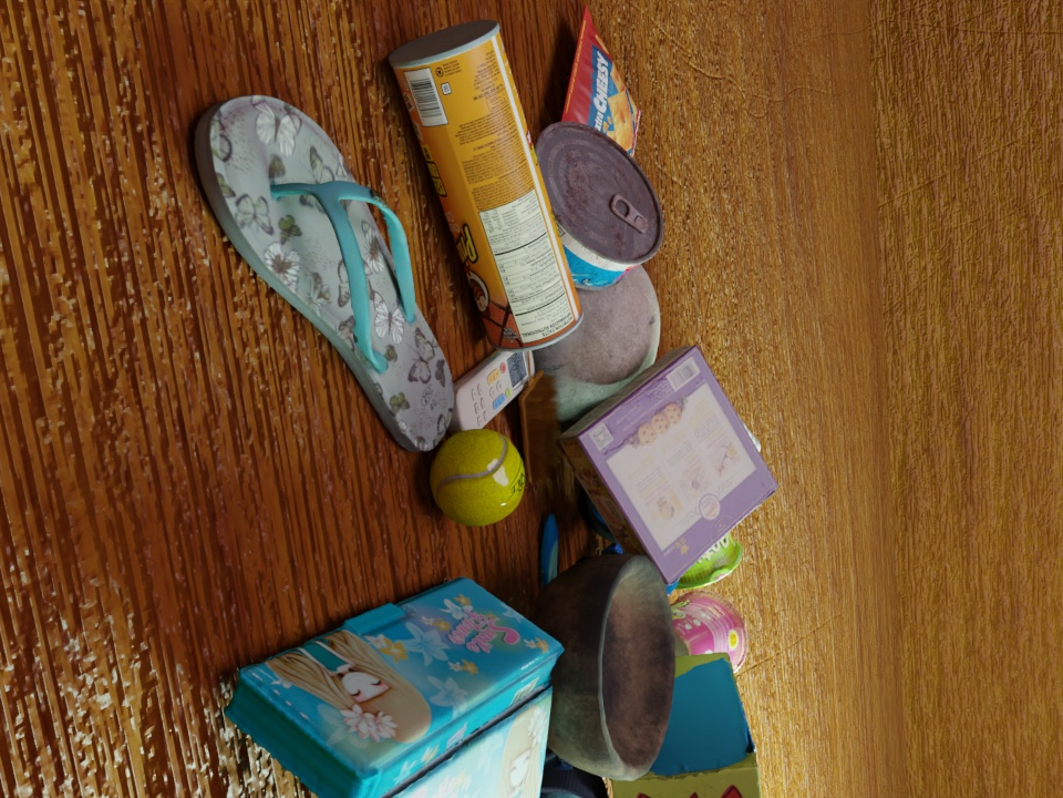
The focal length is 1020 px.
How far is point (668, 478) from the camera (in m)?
0.82
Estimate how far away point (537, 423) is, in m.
0.80
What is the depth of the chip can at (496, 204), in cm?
70.7
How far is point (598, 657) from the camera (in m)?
0.72
